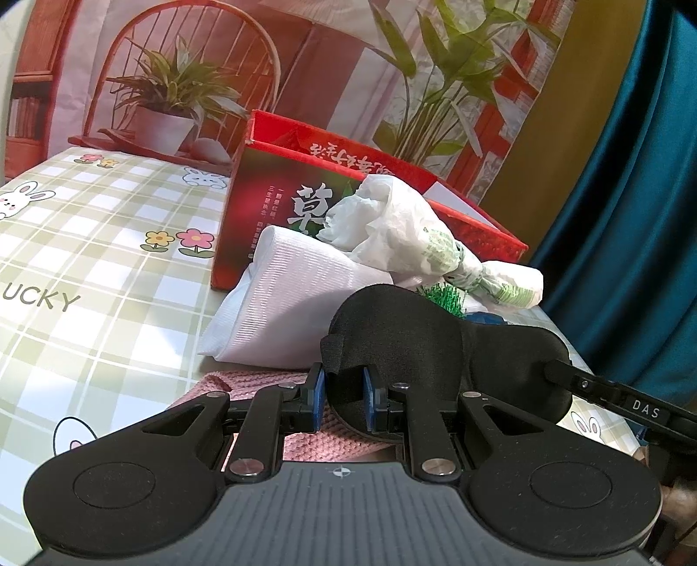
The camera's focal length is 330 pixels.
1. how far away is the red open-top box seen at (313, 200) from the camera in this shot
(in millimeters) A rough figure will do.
225 millimeters
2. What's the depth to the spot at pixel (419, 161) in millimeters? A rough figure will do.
607 millimeters
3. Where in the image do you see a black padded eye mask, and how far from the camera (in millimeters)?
(440, 348), 150 millimeters
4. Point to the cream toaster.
no cream toaster in view
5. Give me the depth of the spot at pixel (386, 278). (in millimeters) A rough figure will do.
189 millimeters
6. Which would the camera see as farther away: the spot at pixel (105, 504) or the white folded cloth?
the white folded cloth
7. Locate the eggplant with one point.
not visible
